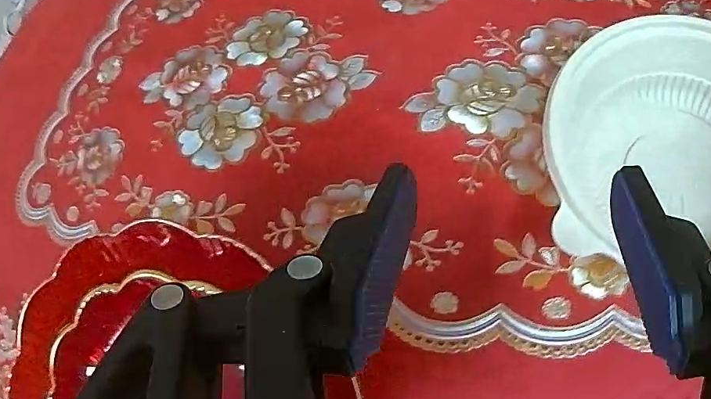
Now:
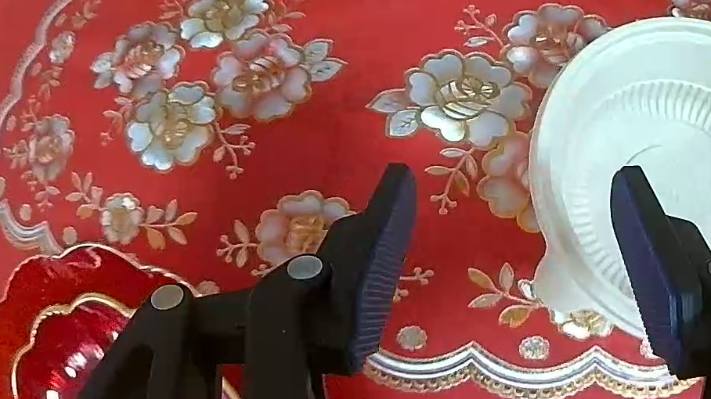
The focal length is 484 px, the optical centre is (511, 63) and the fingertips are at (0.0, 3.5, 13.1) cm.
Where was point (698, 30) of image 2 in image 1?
[684, 26]
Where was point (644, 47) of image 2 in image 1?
[639, 42]
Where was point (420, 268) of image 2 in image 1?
[451, 241]
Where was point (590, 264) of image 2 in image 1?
[603, 233]
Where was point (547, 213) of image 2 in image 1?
[563, 190]
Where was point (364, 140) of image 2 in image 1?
[398, 136]
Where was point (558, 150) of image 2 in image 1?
[568, 138]
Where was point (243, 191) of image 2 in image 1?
[288, 183]
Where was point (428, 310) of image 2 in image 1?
[459, 278]
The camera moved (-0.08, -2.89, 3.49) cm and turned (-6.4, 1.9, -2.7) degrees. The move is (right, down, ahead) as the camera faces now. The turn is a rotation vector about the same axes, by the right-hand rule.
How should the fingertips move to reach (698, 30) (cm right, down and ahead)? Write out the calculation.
Same point in image 1: (684, 26)
Lens distortion: small
Without the rotation = (684, 26) rotated by (6.4, -1.9, 2.7) degrees = (671, -20)
Disparity in y = -20 - 30 = -50 px
Pixels from centre = -20 - 63 = -83 px
Depth = (focal length * move down - pixels from centre * move ahead) / disparity = (484 * (-2.89) - (-83) * 3.49) / (-50) = (-1398.76 - (-289.67)) / (-50) = -1109.09 / (-50) = 22.2 cm
Right of the camera: about 9.0 cm
Down from the camera: about -1.6 cm
Offset = (right, down, depth) - fingertips = (9.0, -1.6, 22.2) - (0.0, 3.5, 13.1) = (9.0, -5.1, 9.1) cm
Is that point where the fingertips would close? no
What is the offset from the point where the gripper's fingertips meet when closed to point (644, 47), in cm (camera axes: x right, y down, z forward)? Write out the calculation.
Same point in image 1: (639, 42)
Lens distortion: small
Without the rotation = (639, 42) rotated by (6.4, -1.9, 2.7) degrees = (625, -7)
Disparity in y = -7 - 47 = -54 px
Pixels from centre = -7 - 63 = -70 px
Depth = (focal length * move down - pixels from centre * move ahead) / disparity = (484 * (-2.89) - (-70) * 3.49) / (-54) = (-1398.76 - (-244.3)) / (-54) = -1154.46 / (-54) = 21.4 cm
Right of the camera: about 6.1 cm
Down from the camera: about -0.7 cm
Offset = (right, down, depth) - fingertips = (6.1, -0.7, 21.4) - (0.0, 3.5, 13.1) = (6.1, -4.2, 8.3) cm
Is that point where the fingertips would close? no
